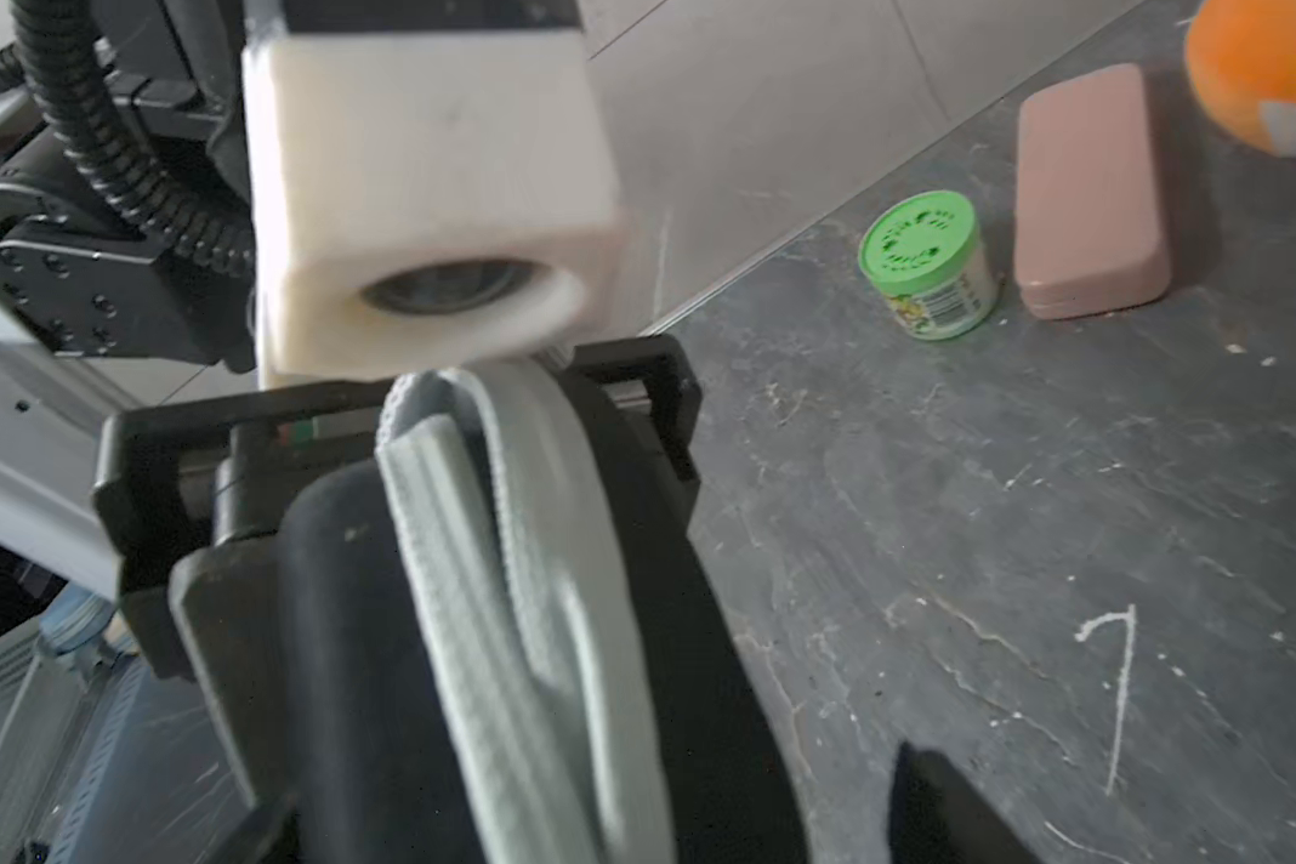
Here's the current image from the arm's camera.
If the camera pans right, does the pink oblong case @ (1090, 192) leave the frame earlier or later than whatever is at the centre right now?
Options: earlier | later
later
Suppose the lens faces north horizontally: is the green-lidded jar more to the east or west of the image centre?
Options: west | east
east
